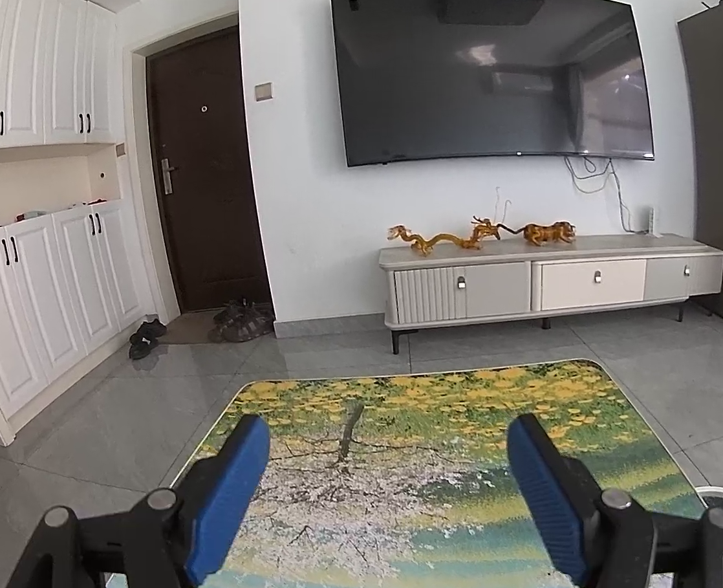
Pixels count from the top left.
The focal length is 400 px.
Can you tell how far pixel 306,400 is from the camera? 0.59 metres
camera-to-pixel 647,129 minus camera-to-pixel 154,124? -0.89 metres
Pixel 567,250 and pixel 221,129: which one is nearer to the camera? Pixel 567,250
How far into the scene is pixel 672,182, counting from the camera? 1.64 metres
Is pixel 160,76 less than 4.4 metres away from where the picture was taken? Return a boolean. True
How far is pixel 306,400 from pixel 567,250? 1.43 metres
